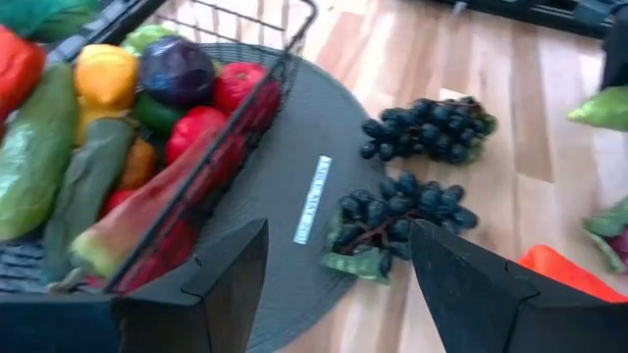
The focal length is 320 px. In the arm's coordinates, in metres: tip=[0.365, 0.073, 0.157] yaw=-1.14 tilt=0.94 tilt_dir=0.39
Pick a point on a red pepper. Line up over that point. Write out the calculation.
Red pepper: pixel (23, 54)
Spot straight below the gripper: (317, 320)
Error right in the picture ≈ -0.216 m
Error up in the picture ≈ 0.151 m
Picture right, in the arm's axes = (cos(yaw), sin(yaw)) = (cos(-1.14), sin(-1.14)) = (0.418, -0.909)
Picture up, in the arm's axes = (-sin(yaw), cos(yaw)) = (0.909, 0.418)
Move = error right × picture right + error up × picture up = -0.216 × (0.418, -0.909) + 0.151 × (0.909, 0.418) = (0.047, 0.259) m
Target = tip + move = (0.365, 0.073) + (0.047, 0.259) = (0.412, 0.332) m
Length of the move = √(0.047² + 0.259²) = 0.263 m
Lined up before moving (within 0.02 m)? 0.263 ≥ 0.02, so no
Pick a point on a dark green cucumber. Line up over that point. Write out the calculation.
Dark green cucumber: pixel (99, 161)
Spot straight below the gripper: (317, 320)
Error right in the picture ≈ -0.157 m
Error up in the picture ≈ 0.085 m
Picture right, in the arm's axes = (cos(yaw), sin(yaw)) = (cos(-1.14), sin(-1.14)) = (0.418, -0.909)
Picture up, in the arm's axes = (-sin(yaw), cos(yaw)) = (0.909, 0.418)
Move = error right × picture right + error up × picture up = -0.157 × (0.418, -0.909) + 0.085 × (0.909, 0.418) = (0.012, 0.178) m
Target = tip + move = (0.365, 0.073) + (0.012, 0.178) = (0.377, 0.251) m
Length of the move = √(0.012² + 0.178²) = 0.178 m
Lined up before moving (within 0.02 m)? 0.178 ≥ 0.02, so no
